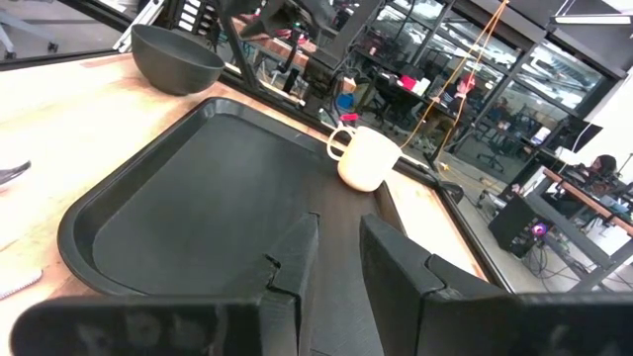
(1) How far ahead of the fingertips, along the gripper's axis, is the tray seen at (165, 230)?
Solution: 6.3 inches
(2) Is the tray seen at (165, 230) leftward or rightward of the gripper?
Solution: left
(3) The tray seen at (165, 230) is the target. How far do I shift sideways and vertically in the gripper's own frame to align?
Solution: left 5.7 inches and down 3.7 inches
